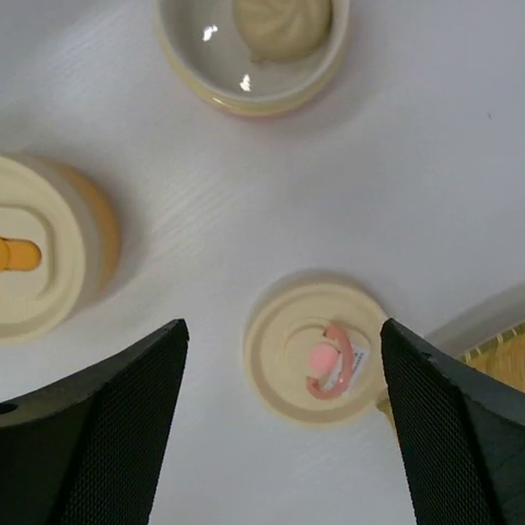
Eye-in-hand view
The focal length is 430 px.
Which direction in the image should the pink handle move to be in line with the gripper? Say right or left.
left

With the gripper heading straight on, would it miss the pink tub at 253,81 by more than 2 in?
no

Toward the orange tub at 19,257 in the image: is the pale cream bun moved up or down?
down

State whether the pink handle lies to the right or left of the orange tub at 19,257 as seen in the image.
right

